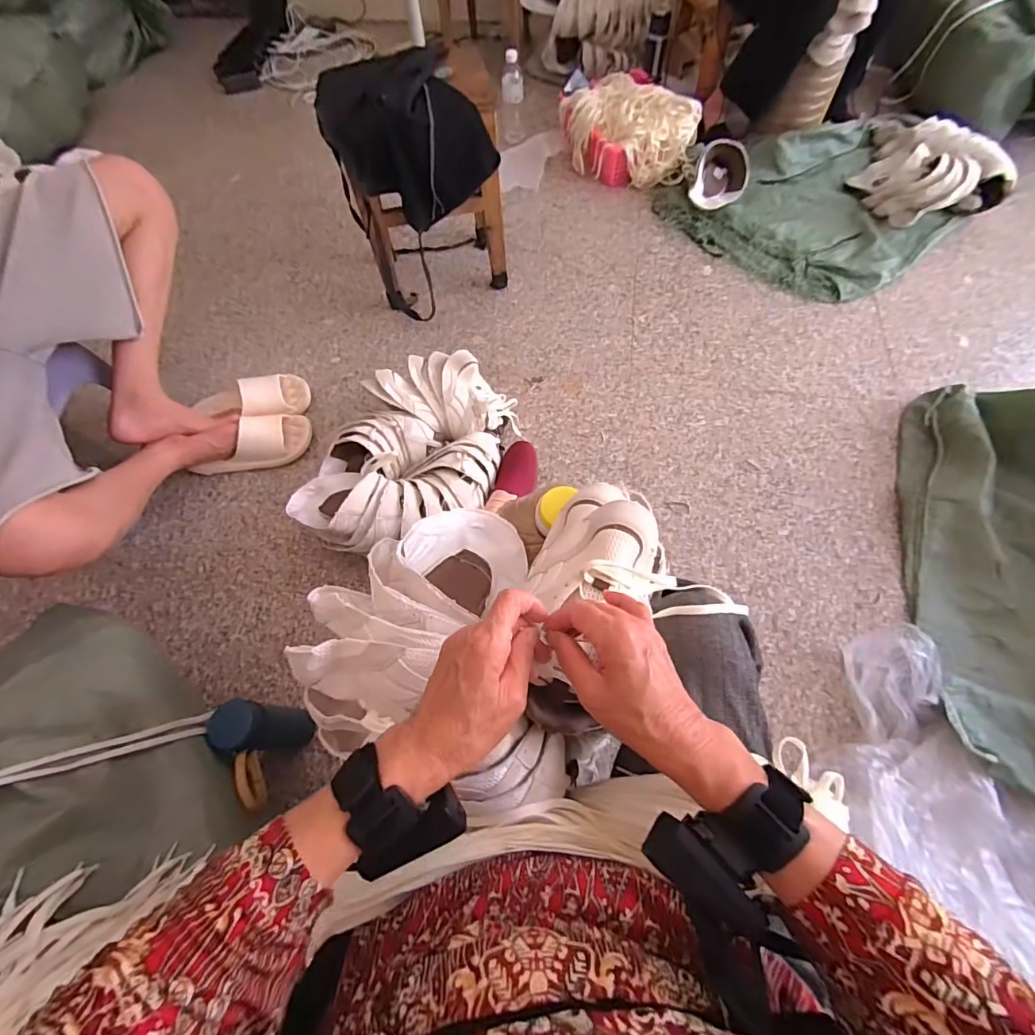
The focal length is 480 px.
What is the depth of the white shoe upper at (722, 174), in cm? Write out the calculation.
Endpoints: (718, 139), (718, 210)
Physical size ≈ 19.4 cm
Size in the image = 210 − 139 = 71 px
Distance = focal length × physical size ÷ size in the image = 480 × 19.4 ÷ 71 = 131.2 cm
